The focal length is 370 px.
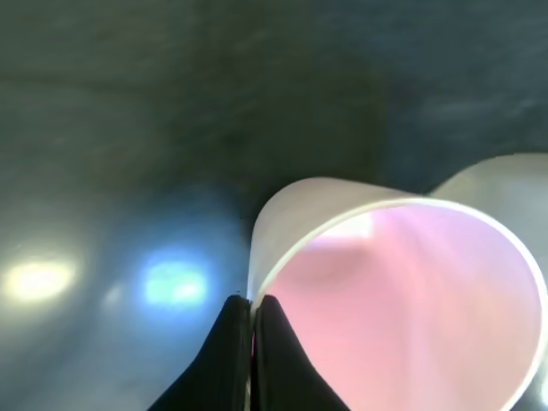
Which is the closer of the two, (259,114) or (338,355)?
(338,355)

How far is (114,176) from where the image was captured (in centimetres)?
15.1

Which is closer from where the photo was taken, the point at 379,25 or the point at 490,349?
the point at 490,349

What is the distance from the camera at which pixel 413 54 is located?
18.8 cm

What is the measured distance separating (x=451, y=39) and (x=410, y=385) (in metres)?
0.162

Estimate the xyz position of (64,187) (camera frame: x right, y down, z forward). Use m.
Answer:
(-0.087, -0.007, 0.145)

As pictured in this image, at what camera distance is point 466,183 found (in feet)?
0.704

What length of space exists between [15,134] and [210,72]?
0.083 meters

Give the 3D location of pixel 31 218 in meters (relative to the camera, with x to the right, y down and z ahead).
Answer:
(-0.101, 0.005, 0.143)

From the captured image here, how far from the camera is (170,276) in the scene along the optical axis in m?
0.168

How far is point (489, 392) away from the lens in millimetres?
115

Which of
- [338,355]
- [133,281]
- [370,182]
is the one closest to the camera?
[338,355]

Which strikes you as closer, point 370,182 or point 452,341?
point 452,341

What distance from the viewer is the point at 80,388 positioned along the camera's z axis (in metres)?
0.163

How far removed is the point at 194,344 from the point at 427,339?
0.343ft

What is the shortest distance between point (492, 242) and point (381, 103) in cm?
9.9

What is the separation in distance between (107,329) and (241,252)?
0.071 meters

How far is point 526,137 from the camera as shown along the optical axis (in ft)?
0.730

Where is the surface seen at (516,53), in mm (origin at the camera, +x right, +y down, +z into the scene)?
(126, -80, 209)

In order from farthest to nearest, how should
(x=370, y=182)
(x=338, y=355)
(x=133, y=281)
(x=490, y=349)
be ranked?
1. (x=370, y=182)
2. (x=133, y=281)
3. (x=338, y=355)
4. (x=490, y=349)

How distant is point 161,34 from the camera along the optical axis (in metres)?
0.147

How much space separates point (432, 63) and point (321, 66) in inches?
2.36

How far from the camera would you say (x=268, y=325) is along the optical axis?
0.082m
